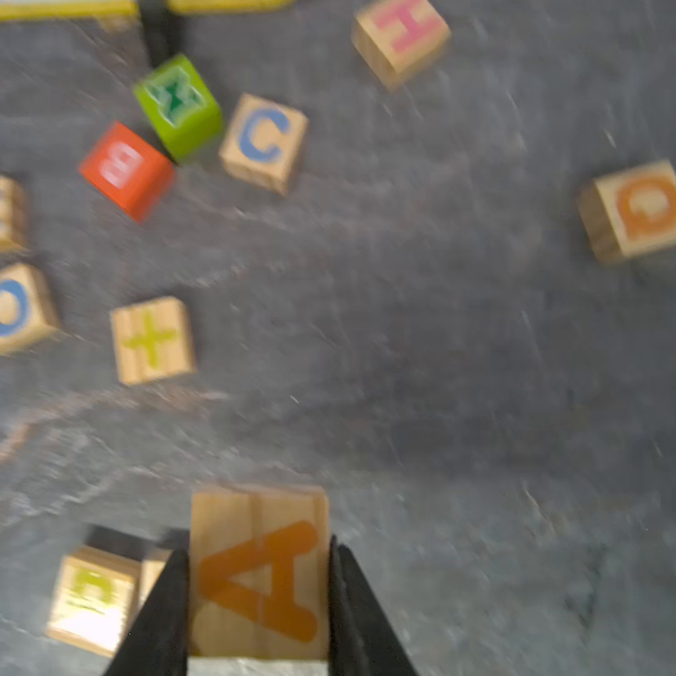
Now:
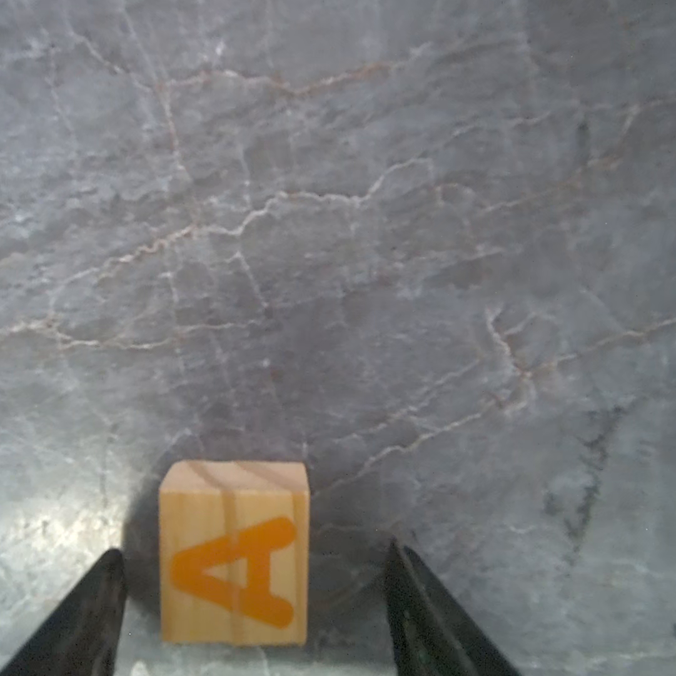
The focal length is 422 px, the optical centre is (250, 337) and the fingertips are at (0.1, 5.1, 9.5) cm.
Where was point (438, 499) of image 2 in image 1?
[500, 591]
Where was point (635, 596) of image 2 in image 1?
[628, 672]
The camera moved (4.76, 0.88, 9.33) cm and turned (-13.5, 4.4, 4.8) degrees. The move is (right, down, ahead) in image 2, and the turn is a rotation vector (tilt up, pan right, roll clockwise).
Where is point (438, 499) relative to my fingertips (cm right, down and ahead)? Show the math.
Match in image 1: (500, 591)
Lens distortion: small, but non-square pixels can throw off triangulation
Estimated depth ≈ 9.5 cm
Right of the camera ≈ 4.2 cm
Down from the camera ≈ 3.4 cm
From the fingertips = (right, down, depth) - fingertips = (4.2, 3.4, 9.5) - (0.1, 5.1, 9.5) = (4.1, -1.7, 0.0) cm
If I closed now, would that point be between the fingertips? maybe
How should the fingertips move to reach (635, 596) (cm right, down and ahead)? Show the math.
Match in image 1: (628, 672)
Lens distortion: small, but non-square pixels can throw off triangulation
Estimated depth ≈ 9.6 cm
Right of the camera ≈ 8.8 cm
Down from the camera ≈ 5.5 cm
From the fingertips = (right, down, depth) - fingertips = (8.8, 5.5, 9.6) - (0.1, 5.1, 9.5) = (8.7, 0.4, 0.1) cm
If I closed now, would that point be between the fingertips? no
